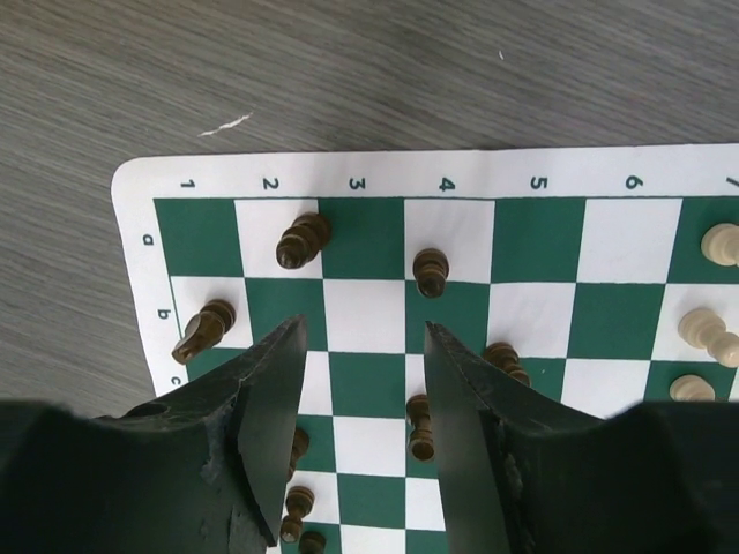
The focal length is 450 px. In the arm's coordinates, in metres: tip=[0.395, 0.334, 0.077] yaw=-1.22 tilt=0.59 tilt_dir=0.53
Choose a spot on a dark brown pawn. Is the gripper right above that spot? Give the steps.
Dark brown pawn: pixel (301, 242)
Where the gripper would land: (379, 280)
Gap right in the image ≈ -0.025 m
Gap up in the image ≈ 0.024 m
Image right, in the arm's axes = (cos(yaw), sin(yaw)) = (cos(-1.22), sin(-1.22)) = (0.344, -0.939)
Image up, in the arm's axes = (-sin(yaw), cos(yaw)) = (0.939, 0.344)
Move = gap right × image right + gap up × image up = -0.025 × (0.344, -0.939) + 0.024 × (0.939, 0.344) = (0.014, 0.032) m
Goal = tip + move = (0.395, 0.334) + (0.014, 0.032) = (0.409, 0.366) m
Distance to move = √(0.014² + 0.032²) = 0.035 m
Lined up (within 0.02 m)? 0.035 ≥ 0.02, so no
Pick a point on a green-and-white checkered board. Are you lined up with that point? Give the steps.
Green-and-white checkered board: pixel (570, 245)
Where the gripper would land: (379, 280)
Gap right in the image ≈ 0.079 m
Gap up in the image ≈ 0.019 m
Image right, in the arm's axes = (cos(yaw), sin(yaw)) = (cos(-1.22), sin(-1.22)) = (0.344, -0.939)
Image up, in the arm's axes = (-sin(yaw), cos(yaw)) = (0.939, 0.344)
Move = gap right × image right + gap up × image up = 0.079 × (0.344, -0.939) + 0.019 × (0.939, 0.344) = (0.045, -0.068) m
Goal = tip + move = (0.395, 0.334) + (0.045, -0.068) = (0.440, 0.266) m
Distance to move = √(0.045² + (-0.068)²) = 0.082 m
Lined up (within 0.02 m)? 0.082 ≥ 0.02, so no
